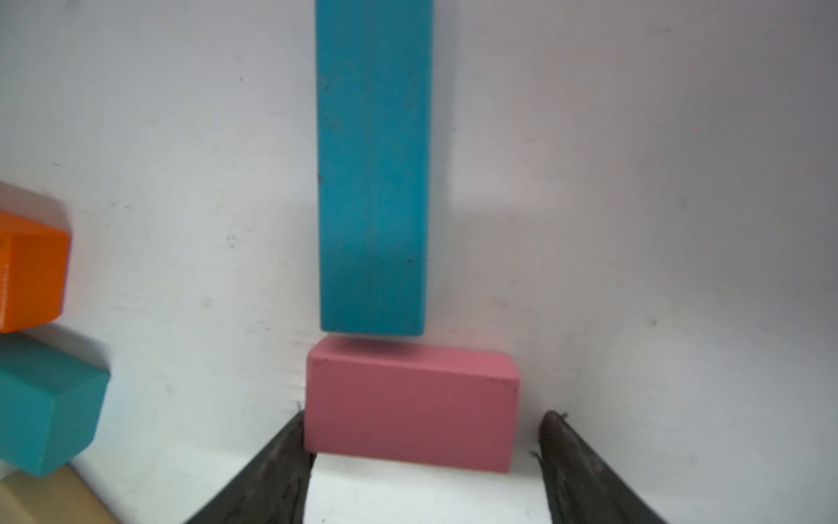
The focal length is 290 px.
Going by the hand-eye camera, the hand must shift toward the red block up.
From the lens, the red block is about seven centimetres away.
